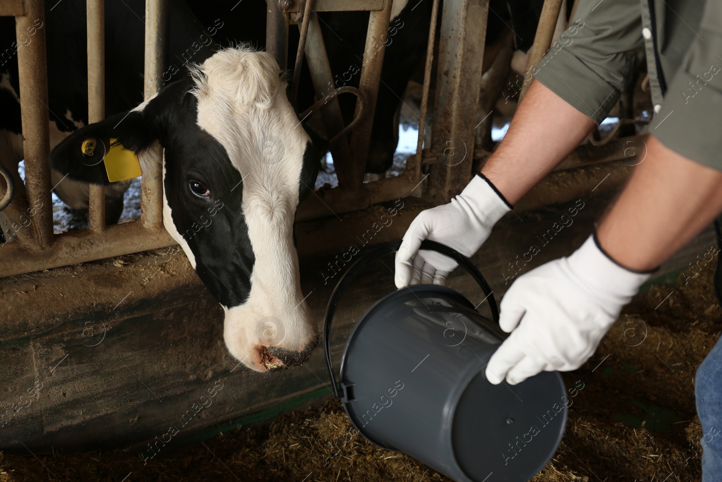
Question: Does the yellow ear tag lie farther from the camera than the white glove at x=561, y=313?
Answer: yes

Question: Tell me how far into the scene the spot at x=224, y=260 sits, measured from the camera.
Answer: 121.9cm

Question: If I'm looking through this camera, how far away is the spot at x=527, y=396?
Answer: 98.0cm

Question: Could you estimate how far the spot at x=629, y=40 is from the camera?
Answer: 110.8cm

